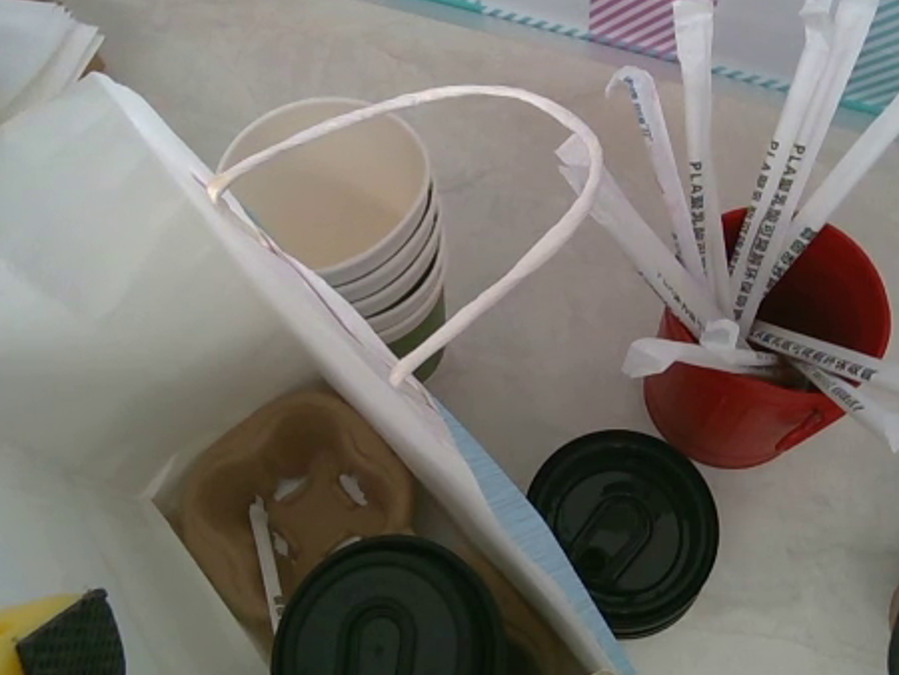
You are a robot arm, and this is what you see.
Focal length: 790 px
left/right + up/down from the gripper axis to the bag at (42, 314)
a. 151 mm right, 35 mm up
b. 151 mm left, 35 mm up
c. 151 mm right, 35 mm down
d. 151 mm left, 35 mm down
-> d.
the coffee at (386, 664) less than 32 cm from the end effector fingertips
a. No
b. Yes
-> b.
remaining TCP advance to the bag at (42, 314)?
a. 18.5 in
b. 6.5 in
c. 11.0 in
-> b.
